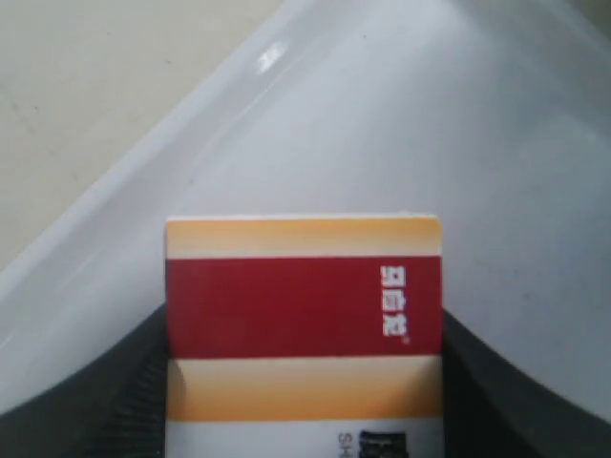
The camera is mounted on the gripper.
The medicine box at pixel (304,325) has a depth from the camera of 9 cm.
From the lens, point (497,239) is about 15 cm away.
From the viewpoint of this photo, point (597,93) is 15 cm away.
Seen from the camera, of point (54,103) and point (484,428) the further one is point (54,103).
